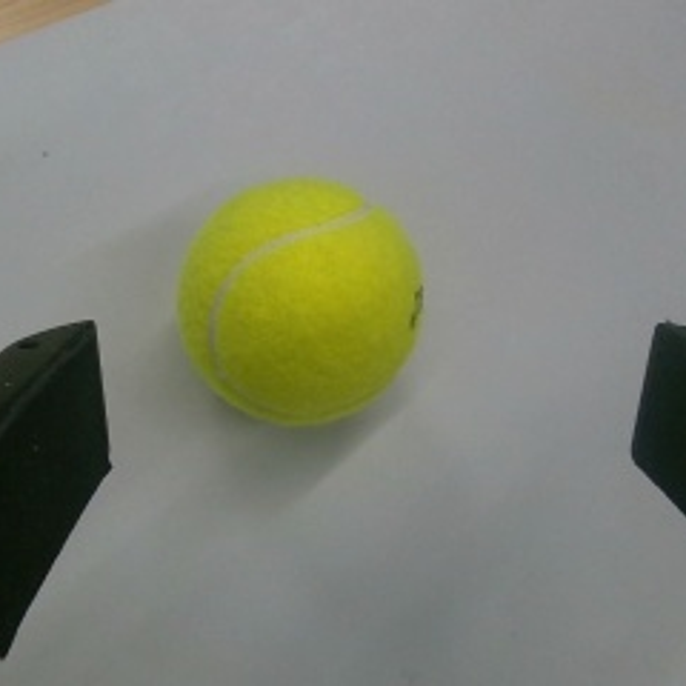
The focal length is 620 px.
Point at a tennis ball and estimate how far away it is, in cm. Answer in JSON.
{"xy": [301, 298], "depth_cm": 13.9}
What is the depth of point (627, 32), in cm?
31.9
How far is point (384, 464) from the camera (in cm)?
19.3
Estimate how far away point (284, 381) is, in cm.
14.6
